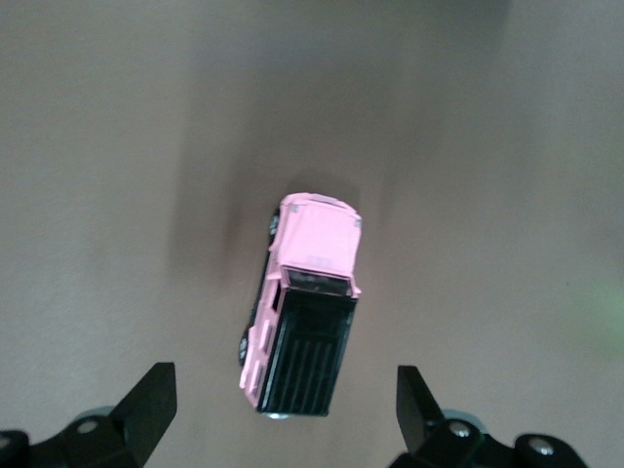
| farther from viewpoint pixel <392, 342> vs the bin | no bin in this image |
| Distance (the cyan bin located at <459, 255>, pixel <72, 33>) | not in this picture |
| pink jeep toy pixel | <304, 312> |
